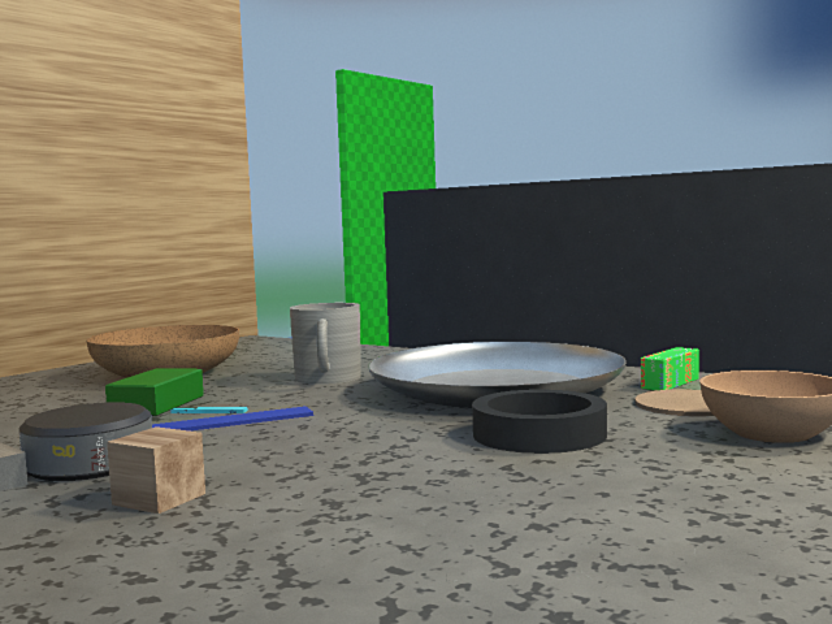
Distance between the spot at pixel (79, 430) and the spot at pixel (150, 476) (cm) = 9
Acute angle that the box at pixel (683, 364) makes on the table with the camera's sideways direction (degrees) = 46
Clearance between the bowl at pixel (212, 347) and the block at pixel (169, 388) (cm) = 4
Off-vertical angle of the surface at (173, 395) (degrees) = 0
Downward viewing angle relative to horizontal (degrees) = 6
